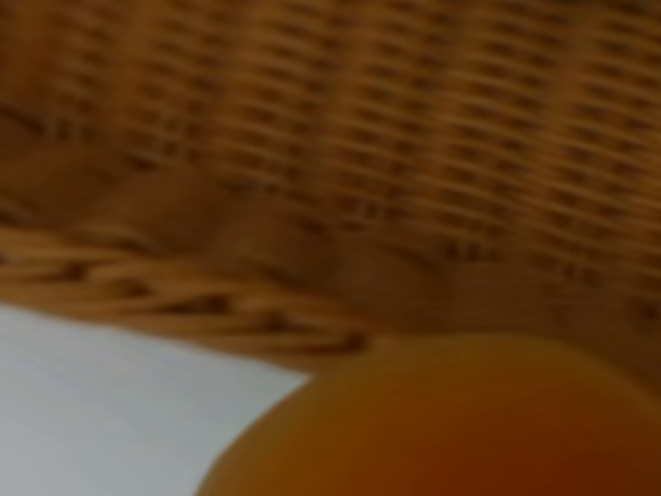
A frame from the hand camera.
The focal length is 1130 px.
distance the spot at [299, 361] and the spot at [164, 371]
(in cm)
7.6 cm

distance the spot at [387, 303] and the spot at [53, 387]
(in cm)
9.9 cm

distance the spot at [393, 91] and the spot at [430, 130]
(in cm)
1.3 cm

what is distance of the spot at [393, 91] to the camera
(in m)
0.269 m

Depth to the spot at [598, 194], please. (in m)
0.265 m

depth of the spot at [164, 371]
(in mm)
278 mm

